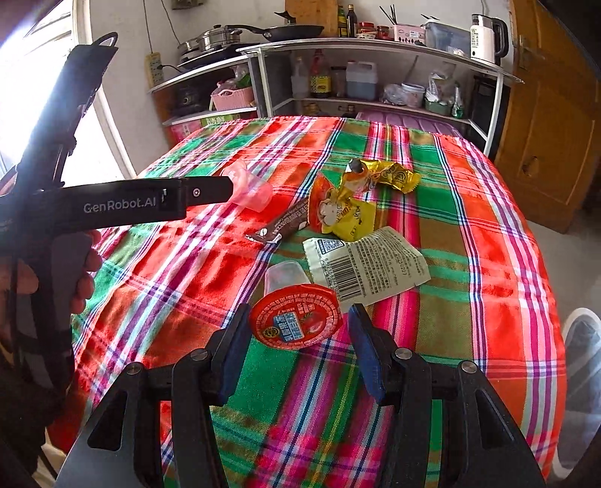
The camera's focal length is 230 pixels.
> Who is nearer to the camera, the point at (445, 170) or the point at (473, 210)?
point at (473, 210)
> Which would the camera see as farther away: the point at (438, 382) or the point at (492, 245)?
point at (492, 245)
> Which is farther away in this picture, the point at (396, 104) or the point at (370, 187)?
point at (396, 104)
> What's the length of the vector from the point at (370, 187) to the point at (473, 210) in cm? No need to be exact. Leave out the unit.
11
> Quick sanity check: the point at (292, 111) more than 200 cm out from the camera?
no
